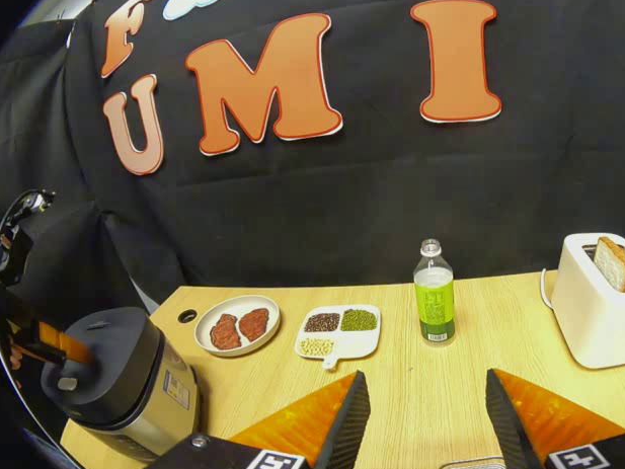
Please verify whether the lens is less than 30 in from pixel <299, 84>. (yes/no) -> Yes
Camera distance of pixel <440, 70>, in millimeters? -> Depth: 503 mm.
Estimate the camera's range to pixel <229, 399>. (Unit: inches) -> Estimated at 19.2 in.
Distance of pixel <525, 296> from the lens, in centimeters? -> Maybe 52.0 cm.
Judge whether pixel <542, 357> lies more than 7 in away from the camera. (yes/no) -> Yes
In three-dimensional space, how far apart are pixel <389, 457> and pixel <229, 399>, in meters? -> 0.293 m
